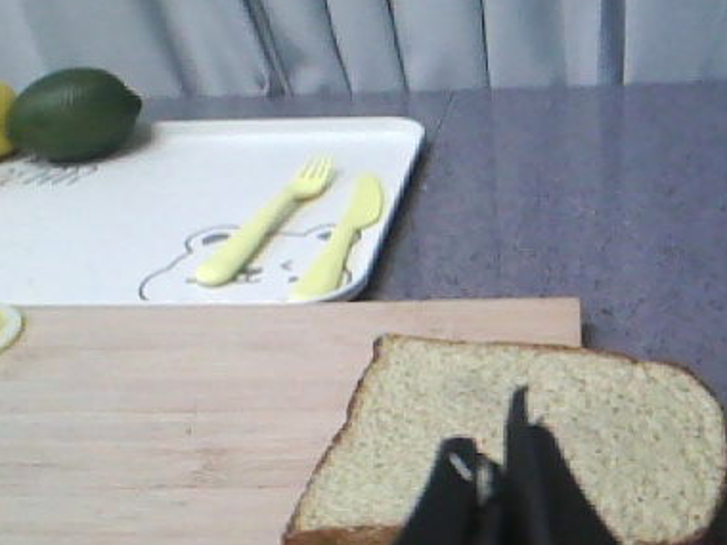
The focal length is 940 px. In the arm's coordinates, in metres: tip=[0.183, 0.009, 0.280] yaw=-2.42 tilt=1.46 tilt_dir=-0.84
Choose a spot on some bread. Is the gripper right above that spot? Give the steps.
Bread: pixel (615, 450)
Where the gripper would land: below the image
Gap right in the image ≈ 0.030 m
Gap up in the image ≈ 0.173 m
Image right, in the arm's axes = (cos(yaw), sin(yaw)) = (cos(-2.42), sin(-2.42)) = (-0.751, -0.661)
Image up, in the arm's axes = (-sin(yaw), cos(yaw)) = (0.661, -0.751)
Move = gap right × image right + gap up × image up = 0.030 × (-0.751, -0.661) + 0.173 × (0.661, -0.751) = (0.092, -0.150) m
New position = tip + move = (0.183, 0.009) + (0.092, -0.150) = (0.275, -0.141) m
Length of the move = √(0.092² + (-0.150)²) = 0.176 m
Lined up (within 0.02 m)? 0.176 ≥ 0.02, so no
